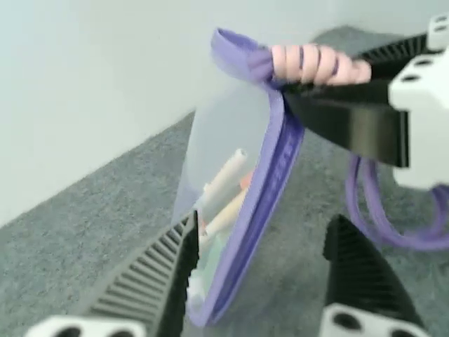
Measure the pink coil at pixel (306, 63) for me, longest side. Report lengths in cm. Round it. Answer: 4 cm
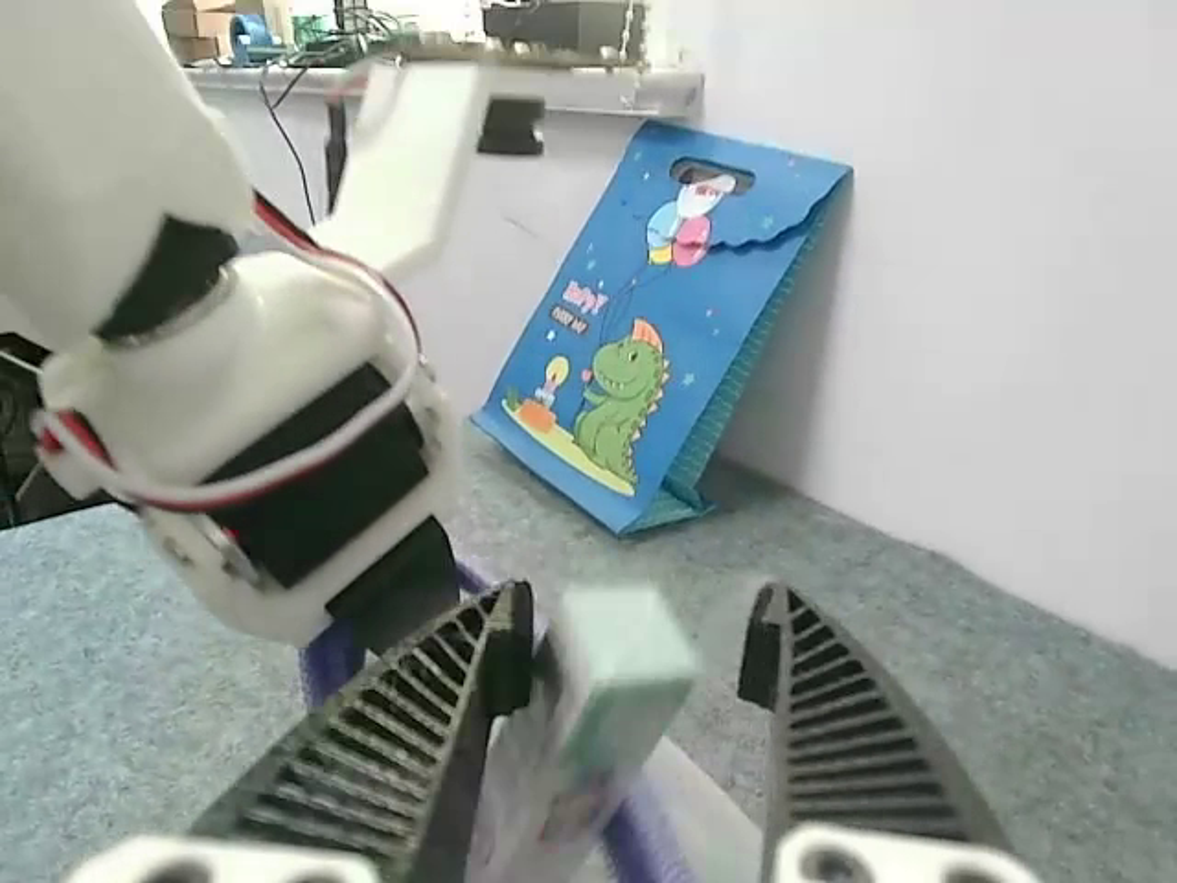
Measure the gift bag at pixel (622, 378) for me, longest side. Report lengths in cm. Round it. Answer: 27 cm
